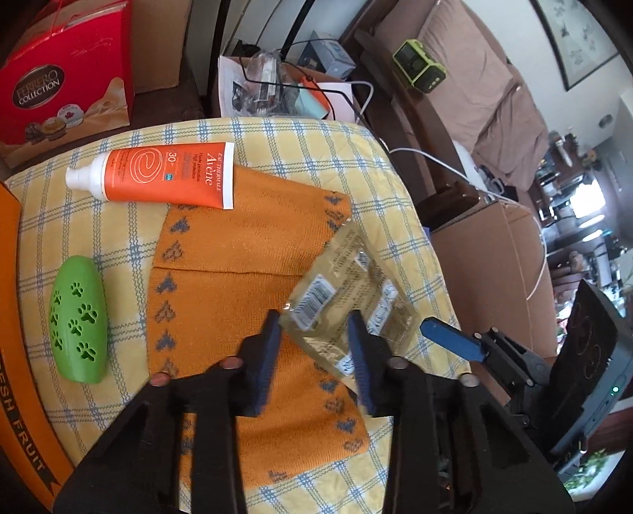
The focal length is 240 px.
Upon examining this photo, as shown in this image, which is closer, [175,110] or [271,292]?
[271,292]

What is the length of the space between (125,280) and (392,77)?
598 millimetres

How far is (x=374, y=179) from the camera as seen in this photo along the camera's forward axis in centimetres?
22.9

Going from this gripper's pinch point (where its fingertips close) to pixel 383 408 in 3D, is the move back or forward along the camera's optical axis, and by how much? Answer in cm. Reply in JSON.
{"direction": "back", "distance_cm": 6.3}

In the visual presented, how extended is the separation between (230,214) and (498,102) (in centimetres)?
111.3

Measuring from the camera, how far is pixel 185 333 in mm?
119

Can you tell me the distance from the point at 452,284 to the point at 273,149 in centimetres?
30.9

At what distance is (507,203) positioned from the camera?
267 mm

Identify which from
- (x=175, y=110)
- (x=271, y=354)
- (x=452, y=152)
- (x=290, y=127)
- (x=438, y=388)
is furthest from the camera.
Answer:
(x=452, y=152)

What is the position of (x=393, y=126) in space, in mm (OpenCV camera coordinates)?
(184, -301, 495)

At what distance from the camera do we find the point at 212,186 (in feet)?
0.459

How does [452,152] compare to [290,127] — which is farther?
[452,152]

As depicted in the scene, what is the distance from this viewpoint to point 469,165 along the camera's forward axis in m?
0.572

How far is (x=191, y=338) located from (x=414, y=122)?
19.44 inches

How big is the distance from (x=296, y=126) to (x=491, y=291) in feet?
1.026

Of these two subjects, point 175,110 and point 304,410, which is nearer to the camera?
point 304,410

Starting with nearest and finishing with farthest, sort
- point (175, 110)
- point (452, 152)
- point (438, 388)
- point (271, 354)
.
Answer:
point (438, 388)
point (271, 354)
point (175, 110)
point (452, 152)

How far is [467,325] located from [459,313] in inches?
0.94

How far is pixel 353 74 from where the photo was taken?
1.801 ft

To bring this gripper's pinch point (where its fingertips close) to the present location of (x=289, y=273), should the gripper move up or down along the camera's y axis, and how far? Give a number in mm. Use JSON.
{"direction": "up", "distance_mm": 23}

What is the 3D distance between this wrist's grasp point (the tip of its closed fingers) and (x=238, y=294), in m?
0.046

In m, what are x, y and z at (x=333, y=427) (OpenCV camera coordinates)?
(0.012, 0.109, 0.125)

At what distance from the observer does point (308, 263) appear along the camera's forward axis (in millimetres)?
152

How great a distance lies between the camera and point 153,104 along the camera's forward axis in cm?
32.7

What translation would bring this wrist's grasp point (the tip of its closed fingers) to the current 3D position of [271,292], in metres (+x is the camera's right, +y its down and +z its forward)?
(-0.026, -0.012, 0.015)

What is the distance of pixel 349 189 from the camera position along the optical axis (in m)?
0.212

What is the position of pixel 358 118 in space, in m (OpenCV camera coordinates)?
(0.108, -0.334, 0.528)
